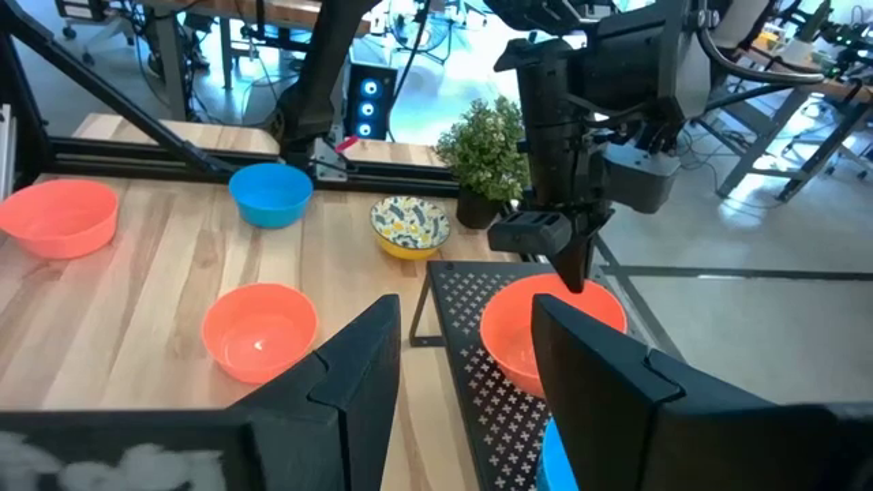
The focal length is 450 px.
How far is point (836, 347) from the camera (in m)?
2.196
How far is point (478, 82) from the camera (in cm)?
386.1
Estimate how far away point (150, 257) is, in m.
0.576
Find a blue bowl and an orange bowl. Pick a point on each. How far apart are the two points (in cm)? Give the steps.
Blue bowl: at (270, 186), depth: about 70.4 cm
Orange bowl: at (508, 336), depth: about 38.7 cm
Gap in the image plane: about 36.7 cm
Depth gap = 70.4 - 38.7 = 31.7 cm
Distance = sqrt(gap in the image plane^2 + depth gap^2) = sqrt(36.7^2 + 31.7^2) = 48.5 cm
